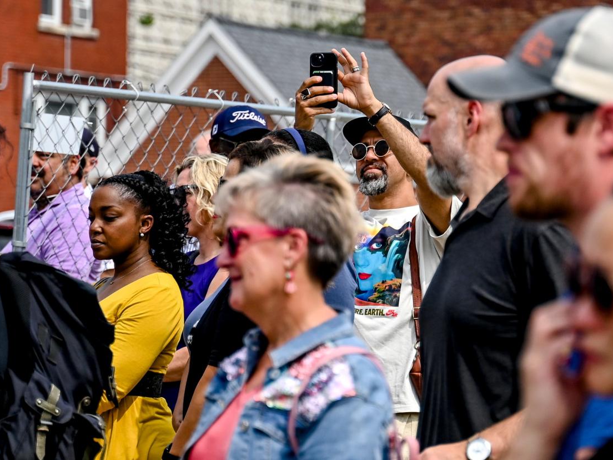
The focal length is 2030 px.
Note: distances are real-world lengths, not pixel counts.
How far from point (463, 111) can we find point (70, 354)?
1.92 m

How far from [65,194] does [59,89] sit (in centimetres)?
137

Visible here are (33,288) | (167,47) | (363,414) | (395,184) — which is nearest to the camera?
(363,414)

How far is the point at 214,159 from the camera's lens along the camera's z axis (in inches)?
407

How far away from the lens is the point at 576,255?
10.1 ft

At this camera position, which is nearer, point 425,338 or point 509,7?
point 425,338

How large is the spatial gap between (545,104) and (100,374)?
3.65 metres

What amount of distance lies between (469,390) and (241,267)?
72 cm

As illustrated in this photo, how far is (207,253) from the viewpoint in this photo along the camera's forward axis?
10135 mm

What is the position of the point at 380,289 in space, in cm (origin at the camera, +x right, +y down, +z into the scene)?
(31, 25, 851)

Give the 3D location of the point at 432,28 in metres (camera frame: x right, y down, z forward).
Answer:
(2.92, -4.67, 46.96)

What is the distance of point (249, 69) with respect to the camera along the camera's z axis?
117 feet

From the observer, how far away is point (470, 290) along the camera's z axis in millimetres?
5186

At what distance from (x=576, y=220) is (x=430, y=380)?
5.96ft

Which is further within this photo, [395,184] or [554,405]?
[395,184]

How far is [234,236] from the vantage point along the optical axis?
16.1 ft

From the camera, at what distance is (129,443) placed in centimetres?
836

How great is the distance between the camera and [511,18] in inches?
1772

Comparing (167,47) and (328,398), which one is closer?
(328,398)

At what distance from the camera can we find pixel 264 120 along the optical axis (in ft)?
35.9

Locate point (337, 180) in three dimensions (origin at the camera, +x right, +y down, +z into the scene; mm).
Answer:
(75, -121, 4945)

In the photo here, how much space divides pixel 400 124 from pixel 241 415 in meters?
3.55

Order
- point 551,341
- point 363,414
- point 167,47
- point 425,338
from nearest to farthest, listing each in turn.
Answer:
point 551,341 < point 363,414 < point 425,338 < point 167,47
